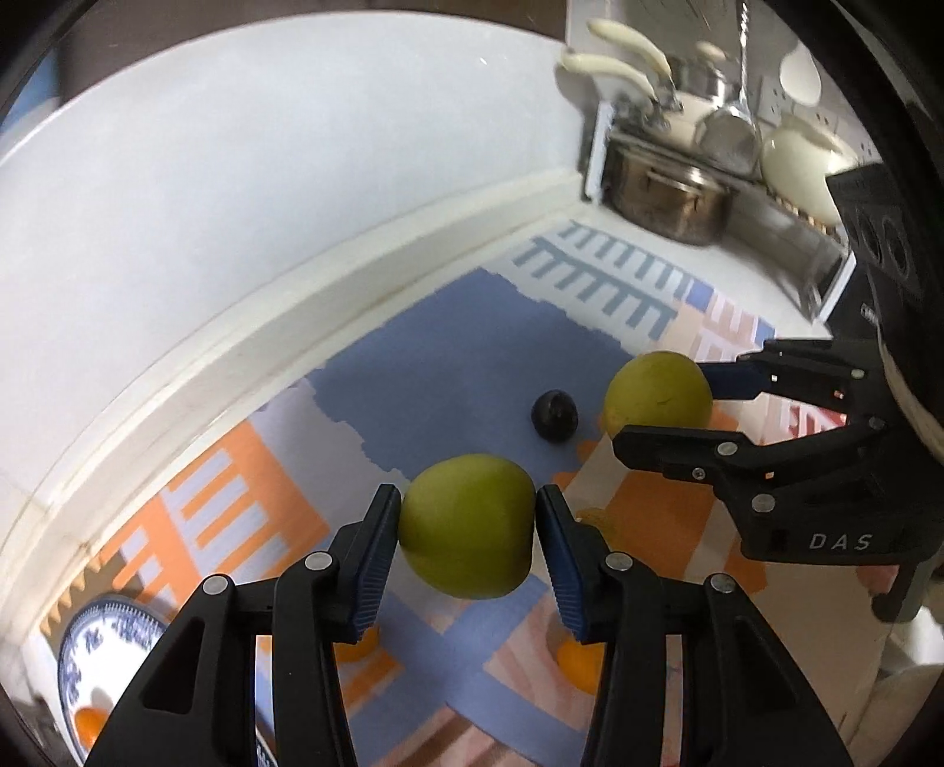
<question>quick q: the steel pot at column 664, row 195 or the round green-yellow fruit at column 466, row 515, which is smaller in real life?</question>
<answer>The round green-yellow fruit.</answer>
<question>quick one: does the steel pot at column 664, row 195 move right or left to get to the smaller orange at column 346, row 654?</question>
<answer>Left.</answer>
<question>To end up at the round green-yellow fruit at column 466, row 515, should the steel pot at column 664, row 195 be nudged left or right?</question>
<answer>Left.</answer>
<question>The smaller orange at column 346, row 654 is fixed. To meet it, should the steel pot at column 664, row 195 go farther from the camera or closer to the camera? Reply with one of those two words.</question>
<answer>Closer.</answer>
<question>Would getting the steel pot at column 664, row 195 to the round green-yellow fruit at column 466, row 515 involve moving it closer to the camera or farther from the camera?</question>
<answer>Closer.</answer>
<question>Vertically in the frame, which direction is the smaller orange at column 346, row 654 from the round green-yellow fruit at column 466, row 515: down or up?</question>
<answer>Down.</answer>
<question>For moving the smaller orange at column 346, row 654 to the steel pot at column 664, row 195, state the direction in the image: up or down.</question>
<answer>Up.</answer>
